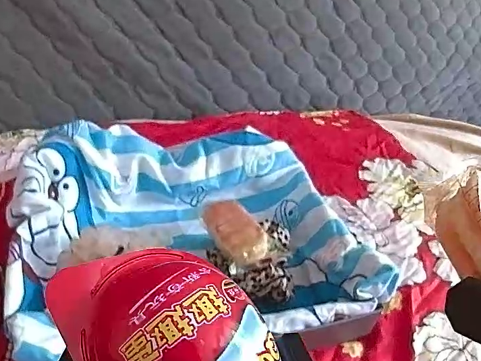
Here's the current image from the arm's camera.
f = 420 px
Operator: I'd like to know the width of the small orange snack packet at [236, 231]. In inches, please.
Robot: 1.6 in
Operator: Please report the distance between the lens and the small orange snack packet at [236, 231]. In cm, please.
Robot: 36.5 cm
